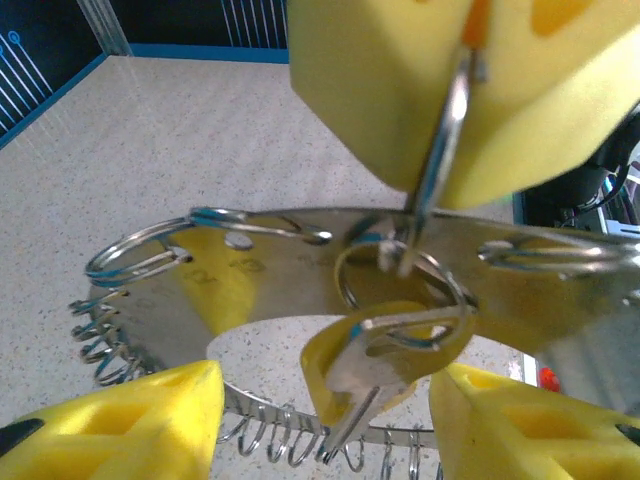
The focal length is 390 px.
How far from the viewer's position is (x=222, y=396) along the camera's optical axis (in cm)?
9.7

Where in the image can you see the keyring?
(300, 270)

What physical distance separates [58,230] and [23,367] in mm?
168

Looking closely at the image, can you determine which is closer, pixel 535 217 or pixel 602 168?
pixel 602 168

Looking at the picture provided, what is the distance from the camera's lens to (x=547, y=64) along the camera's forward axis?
1.32 inches

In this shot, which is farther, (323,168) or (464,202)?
(323,168)

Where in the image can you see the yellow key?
[350, 375]

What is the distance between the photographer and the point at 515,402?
0.231 feet

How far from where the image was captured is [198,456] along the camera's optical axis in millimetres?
79

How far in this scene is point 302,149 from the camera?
0.51 m

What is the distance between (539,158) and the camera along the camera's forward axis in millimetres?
44

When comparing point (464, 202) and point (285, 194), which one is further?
point (285, 194)

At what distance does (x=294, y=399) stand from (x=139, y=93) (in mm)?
561

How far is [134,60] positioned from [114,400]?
2.601ft

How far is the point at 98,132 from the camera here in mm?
573

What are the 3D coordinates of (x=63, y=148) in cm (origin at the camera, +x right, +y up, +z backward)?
(-36.9, 13.1, -55.5)

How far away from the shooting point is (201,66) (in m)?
0.67

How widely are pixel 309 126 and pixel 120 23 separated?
19.76 inches

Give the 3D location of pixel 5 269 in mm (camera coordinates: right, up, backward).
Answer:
(-345, -33, -422)
